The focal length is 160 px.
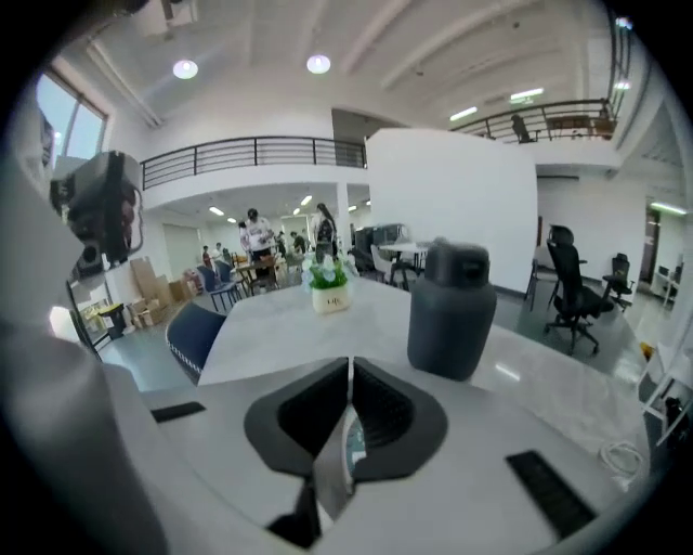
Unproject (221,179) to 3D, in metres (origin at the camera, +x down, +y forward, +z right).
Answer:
(-2.436, 3.034, -3.155)

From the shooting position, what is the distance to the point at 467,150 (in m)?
2.018

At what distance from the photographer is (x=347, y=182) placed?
448.3cm

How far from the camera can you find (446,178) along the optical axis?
100.45 inches

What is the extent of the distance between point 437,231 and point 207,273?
13.769ft

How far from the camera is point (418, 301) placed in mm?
236

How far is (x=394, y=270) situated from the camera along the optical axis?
1.775 m

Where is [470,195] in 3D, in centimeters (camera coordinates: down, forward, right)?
(-143.9, 228.1, 208.7)

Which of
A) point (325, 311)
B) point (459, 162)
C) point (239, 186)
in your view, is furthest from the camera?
point (239, 186)

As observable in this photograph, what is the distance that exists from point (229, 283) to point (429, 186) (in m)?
4.196

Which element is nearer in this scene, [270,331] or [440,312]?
[440,312]

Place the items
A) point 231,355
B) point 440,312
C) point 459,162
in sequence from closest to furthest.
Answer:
point 440,312 → point 231,355 → point 459,162

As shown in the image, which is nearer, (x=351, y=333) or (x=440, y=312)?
(x=440, y=312)

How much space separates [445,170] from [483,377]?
355.8 centimetres

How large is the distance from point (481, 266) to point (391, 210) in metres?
4.367

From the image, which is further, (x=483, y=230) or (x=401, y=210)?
(x=401, y=210)

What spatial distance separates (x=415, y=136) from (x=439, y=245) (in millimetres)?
4176

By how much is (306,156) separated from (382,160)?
2092mm

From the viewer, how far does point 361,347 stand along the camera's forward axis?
36.4cm

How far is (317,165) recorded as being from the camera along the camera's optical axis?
3999 mm

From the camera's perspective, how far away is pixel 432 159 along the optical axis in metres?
2.658

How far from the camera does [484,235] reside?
226.0cm

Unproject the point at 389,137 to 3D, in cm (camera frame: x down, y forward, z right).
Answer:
(-362.5, 336.2, 100.4)
